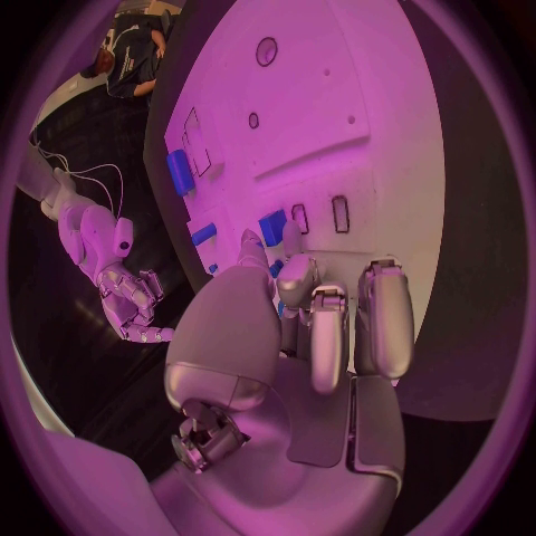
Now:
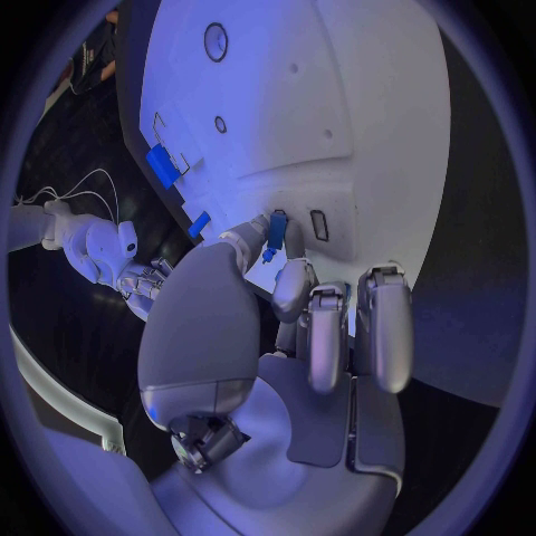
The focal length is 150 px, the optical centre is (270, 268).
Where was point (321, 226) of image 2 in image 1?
[341, 215]
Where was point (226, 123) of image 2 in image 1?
[259, 118]
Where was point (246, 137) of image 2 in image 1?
[277, 129]
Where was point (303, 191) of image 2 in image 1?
[326, 177]
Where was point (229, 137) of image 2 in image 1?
[260, 132]
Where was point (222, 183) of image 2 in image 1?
[238, 189]
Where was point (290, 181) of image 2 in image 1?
[313, 172]
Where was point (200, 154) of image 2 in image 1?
[222, 158]
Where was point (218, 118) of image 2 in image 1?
[252, 115]
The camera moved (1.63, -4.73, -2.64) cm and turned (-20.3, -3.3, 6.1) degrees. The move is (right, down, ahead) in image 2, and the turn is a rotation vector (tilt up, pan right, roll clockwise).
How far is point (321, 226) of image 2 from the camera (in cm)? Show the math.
Match in image 1: (341, 215)
Lens distortion: too large to triangulate
Depth ≈ 11.0 cm
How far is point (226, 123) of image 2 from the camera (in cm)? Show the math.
Match in image 1: (259, 118)
Lens distortion: too large to triangulate
Depth ≈ 9.2 cm
